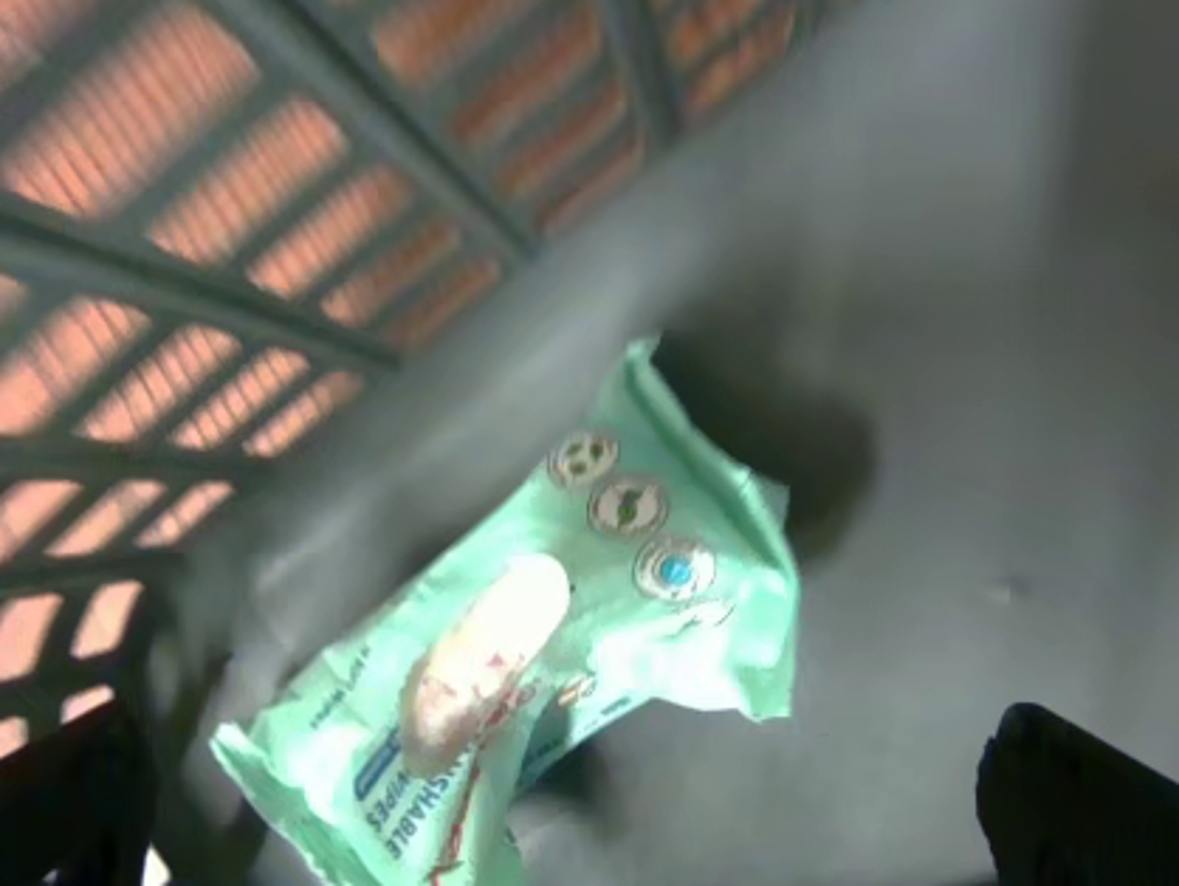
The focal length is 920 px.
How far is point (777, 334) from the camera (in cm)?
19.9
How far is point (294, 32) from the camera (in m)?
0.095
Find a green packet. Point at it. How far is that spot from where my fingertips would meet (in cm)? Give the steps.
Where the fingertips would meet: at (556, 755), depth ≈ 9.5 cm
Green packet: at (605, 602), depth ≈ 16.7 cm
Forward = object depth - fingertip depth = 16.7 - 9.5 = 7.2 cm
Right of the fingertips ≈ 0.8 cm
Down from the fingertips ≈ -0.2 cm
Distance = sqrt(forward^2 + right^2 + down^2) = sqrt(7.2^2 + 0.8^2 + (-0.2)^2) = 7.2 cm
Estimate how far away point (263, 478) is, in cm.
20.3
